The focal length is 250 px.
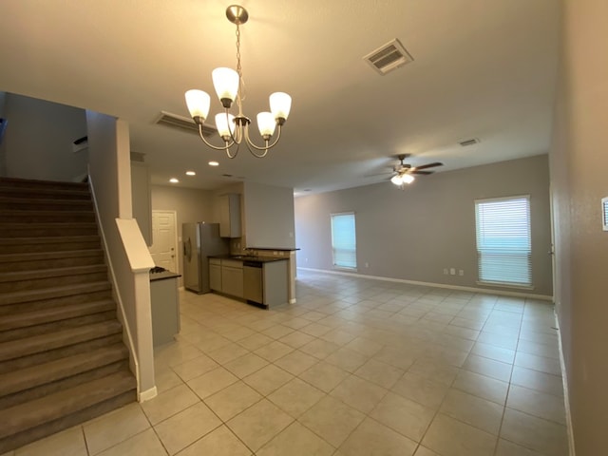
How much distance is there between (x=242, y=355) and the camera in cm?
304

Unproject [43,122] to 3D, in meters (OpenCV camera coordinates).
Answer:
(-5.50, -2.23, 5.25)

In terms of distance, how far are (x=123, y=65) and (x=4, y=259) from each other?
2.69 m

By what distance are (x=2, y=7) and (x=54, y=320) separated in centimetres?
252

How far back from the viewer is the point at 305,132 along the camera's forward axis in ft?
10.6

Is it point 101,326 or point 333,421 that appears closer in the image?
point 333,421

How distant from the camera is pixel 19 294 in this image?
98.3 inches

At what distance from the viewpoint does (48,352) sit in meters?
2.29

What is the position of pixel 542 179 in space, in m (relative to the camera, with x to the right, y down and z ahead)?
(4.49, -0.92, 4.68)

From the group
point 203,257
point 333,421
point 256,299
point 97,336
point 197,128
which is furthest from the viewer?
point 203,257

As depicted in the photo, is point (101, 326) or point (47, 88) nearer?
point (47, 88)

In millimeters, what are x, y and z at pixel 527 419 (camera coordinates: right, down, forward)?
(1743, 1491, 1942)

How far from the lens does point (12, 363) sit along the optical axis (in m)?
2.14

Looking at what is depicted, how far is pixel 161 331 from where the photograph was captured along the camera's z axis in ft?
11.1

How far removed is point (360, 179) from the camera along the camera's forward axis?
21.1 ft

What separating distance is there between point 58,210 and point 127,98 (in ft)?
8.79

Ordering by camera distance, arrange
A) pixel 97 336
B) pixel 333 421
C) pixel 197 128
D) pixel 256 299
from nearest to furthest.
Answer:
pixel 333 421 < pixel 97 336 < pixel 197 128 < pixel 256 299

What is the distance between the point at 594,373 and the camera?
1.08 metres

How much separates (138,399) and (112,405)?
0.19 meters

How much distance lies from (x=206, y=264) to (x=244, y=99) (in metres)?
4.82

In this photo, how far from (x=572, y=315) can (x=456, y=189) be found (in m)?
4.52

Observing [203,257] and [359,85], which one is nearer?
[359,85]

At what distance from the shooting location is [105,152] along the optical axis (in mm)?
3033
